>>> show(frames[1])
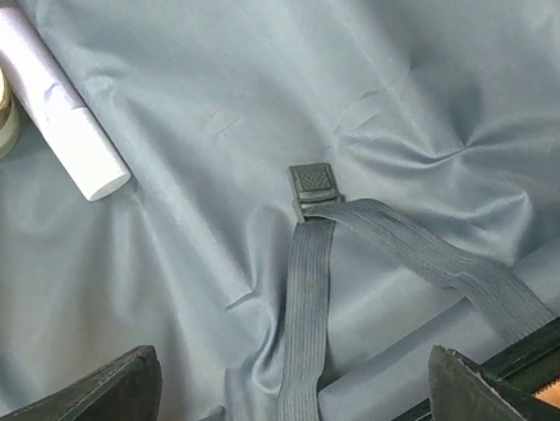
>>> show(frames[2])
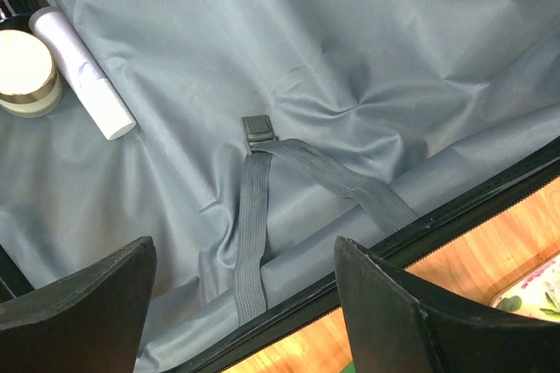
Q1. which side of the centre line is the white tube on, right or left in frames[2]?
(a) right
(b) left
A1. (b) left

